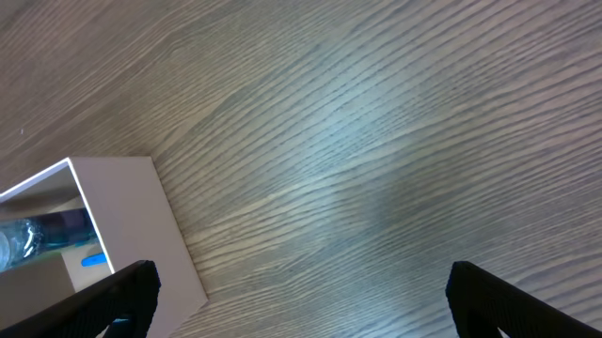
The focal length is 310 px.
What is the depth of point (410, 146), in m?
0.297
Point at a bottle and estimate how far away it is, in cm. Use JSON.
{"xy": [36, 235], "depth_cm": 28.8}
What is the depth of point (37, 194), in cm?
32.3
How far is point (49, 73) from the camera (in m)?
0.402
